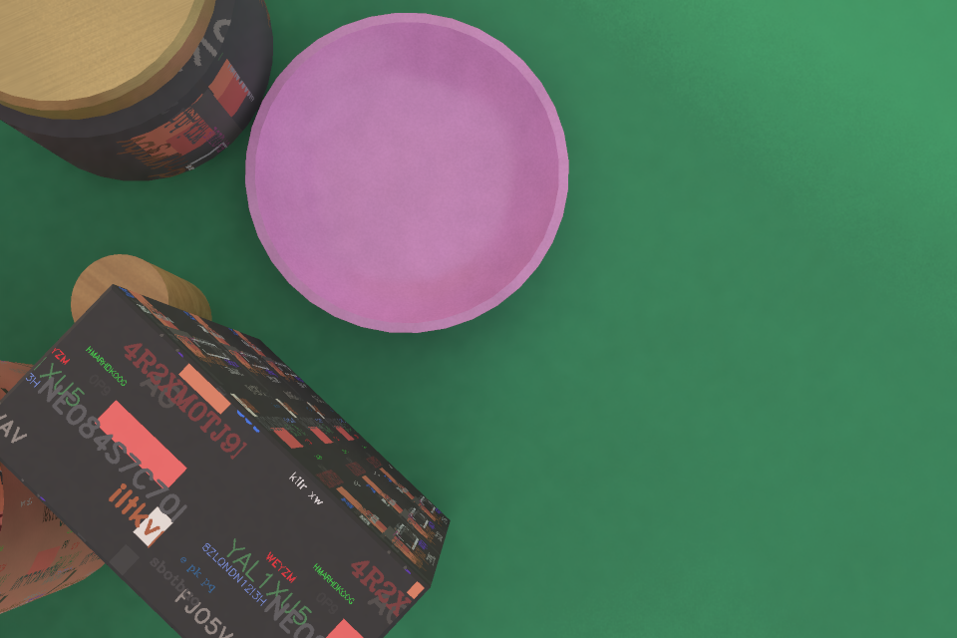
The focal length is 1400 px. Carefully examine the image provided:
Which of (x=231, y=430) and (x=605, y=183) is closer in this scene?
(x=231, y=430)

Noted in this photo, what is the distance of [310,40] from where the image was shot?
0.454 metres

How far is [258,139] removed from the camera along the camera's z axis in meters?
0.433

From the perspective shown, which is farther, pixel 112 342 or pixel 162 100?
pixel 162 100

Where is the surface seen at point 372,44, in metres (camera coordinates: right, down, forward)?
(-0.033, -0.086, 0.441)

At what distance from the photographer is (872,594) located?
1.447ft

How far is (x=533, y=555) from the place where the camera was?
44.2 centimetres

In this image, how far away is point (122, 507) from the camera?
10.38 inches

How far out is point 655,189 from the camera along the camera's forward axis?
1.479 ft

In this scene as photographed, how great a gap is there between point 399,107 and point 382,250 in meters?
0.047

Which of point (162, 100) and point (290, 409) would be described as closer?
point (290, 409)

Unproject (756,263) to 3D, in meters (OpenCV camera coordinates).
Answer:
(0.089, -0.018, 0.449)

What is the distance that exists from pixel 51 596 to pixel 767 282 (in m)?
0.248

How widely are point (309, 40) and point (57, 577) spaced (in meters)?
0.186

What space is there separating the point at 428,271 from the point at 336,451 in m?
0.116

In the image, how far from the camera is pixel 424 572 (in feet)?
0.901

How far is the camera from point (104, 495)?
26.4 cm
